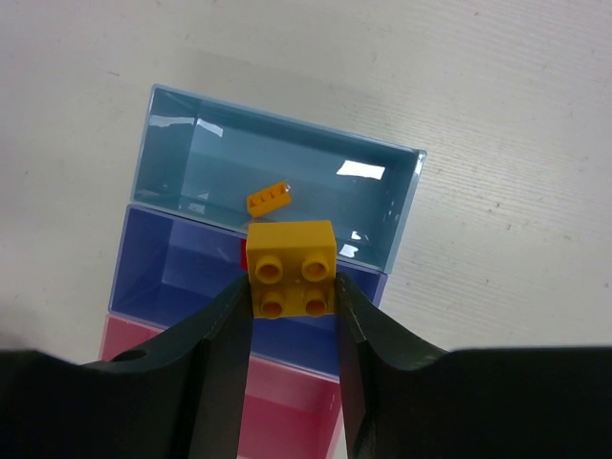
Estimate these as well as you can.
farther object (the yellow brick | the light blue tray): The light blue tray.
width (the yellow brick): 31 mm.
